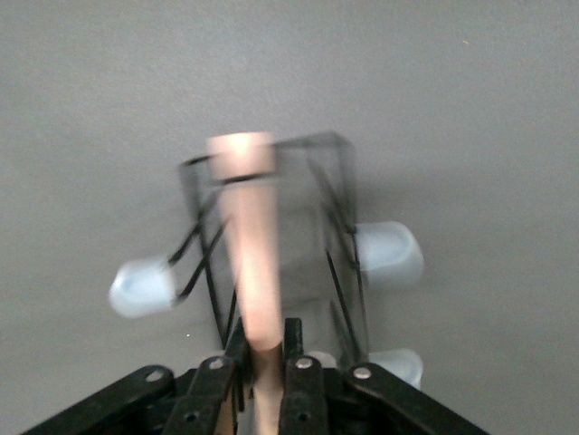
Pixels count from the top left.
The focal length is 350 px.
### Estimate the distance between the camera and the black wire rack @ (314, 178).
29.1 centimetres.

